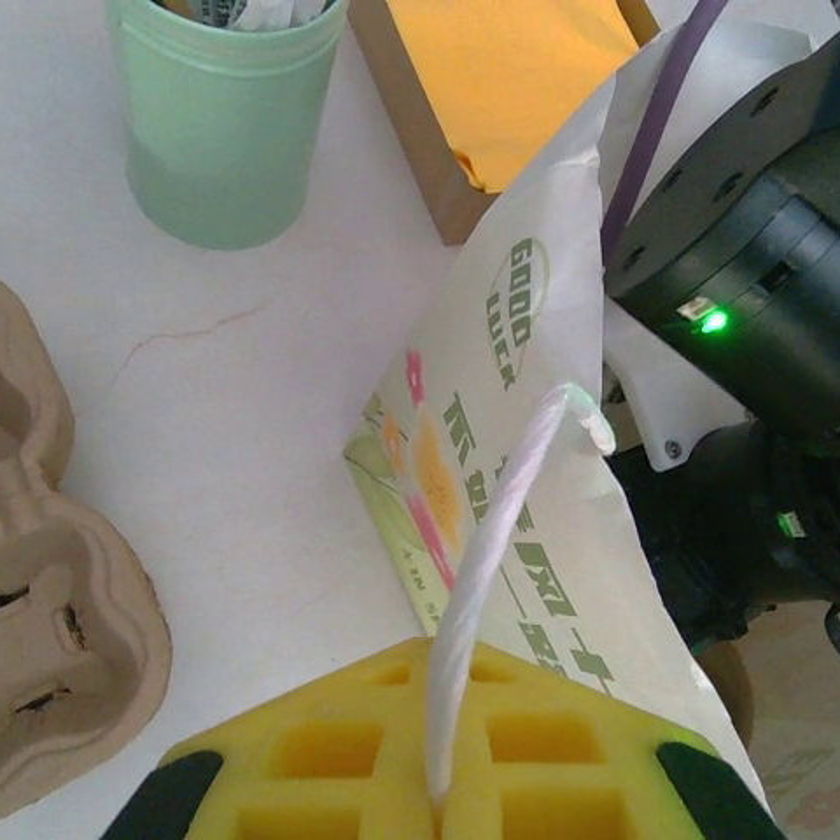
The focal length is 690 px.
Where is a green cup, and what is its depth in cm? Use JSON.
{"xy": [223, 104], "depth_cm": 30.0}
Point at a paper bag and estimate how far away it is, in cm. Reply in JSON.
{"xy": [510, 328], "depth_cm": 15.9}
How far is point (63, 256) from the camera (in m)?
0.376
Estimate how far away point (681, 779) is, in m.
0.058
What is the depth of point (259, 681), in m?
0.337
